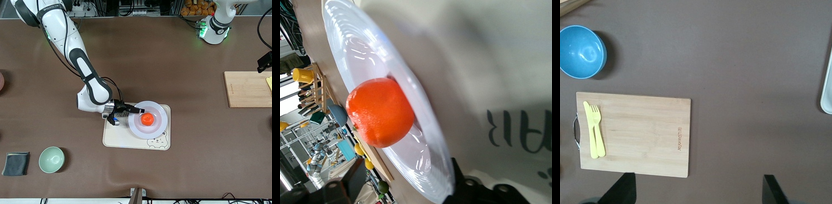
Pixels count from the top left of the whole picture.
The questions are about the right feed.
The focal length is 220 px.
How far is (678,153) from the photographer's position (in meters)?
0.64

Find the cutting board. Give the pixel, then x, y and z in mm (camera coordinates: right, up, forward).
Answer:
(661, 147), at (-100, -134, 640)

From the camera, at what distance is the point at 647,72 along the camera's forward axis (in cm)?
61.8

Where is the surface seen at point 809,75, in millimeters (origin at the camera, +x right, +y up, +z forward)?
(310, 71, 565)

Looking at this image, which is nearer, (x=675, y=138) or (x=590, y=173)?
(x=675, y=138)

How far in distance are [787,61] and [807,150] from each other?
265mm

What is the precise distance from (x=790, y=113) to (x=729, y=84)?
191mm

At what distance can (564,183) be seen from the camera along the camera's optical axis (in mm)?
709

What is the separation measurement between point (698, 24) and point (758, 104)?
271 millimetres

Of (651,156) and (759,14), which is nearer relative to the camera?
(759,14)

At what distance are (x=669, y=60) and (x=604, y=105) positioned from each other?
0.762ft

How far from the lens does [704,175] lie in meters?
0.65

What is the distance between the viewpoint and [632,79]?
62.6cm

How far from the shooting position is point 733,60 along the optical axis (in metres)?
0.58

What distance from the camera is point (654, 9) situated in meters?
0.59

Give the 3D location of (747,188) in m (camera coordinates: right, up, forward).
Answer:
(0.155, -0.264, 0.638)

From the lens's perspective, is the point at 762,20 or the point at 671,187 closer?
the point at 762,20

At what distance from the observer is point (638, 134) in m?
0.64
